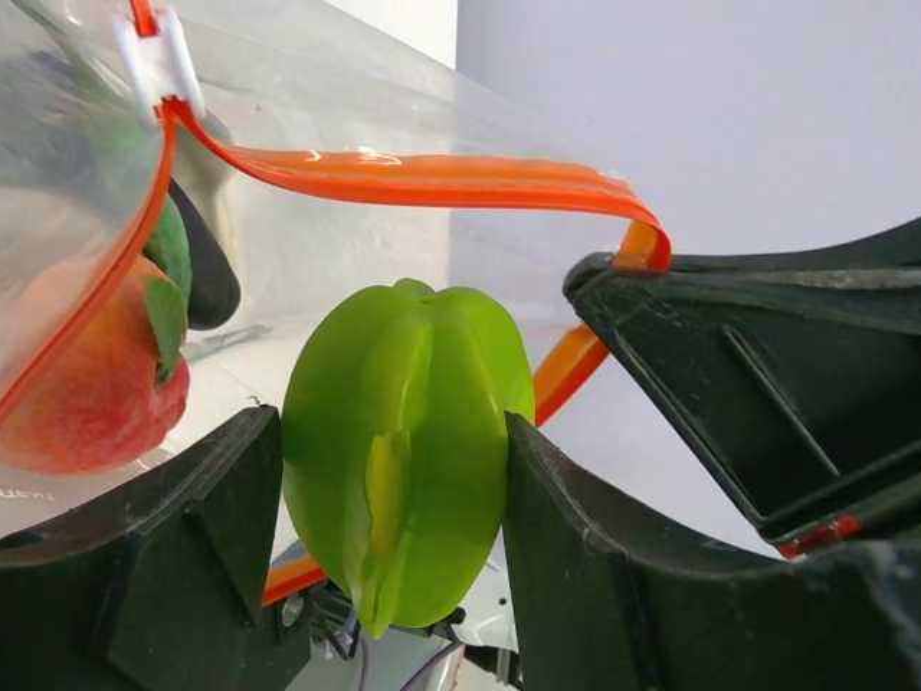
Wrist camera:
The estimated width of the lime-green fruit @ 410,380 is 0.050 meters.
